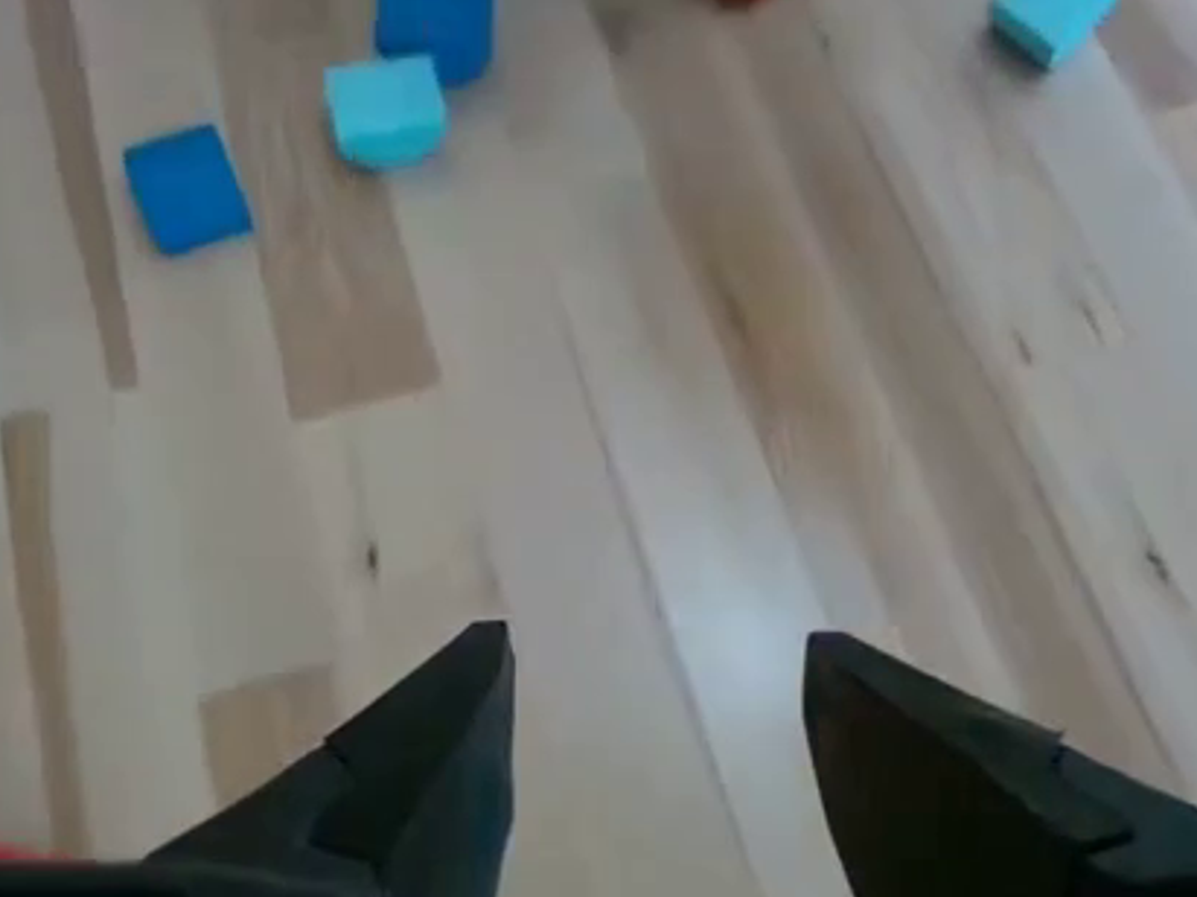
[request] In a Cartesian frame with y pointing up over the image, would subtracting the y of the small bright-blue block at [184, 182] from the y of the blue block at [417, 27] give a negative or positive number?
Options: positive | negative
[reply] positive
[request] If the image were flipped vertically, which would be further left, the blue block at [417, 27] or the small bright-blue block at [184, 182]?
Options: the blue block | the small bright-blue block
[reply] the small bright-blue block
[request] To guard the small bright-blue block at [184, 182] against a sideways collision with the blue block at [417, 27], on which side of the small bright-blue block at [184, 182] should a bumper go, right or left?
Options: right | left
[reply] right
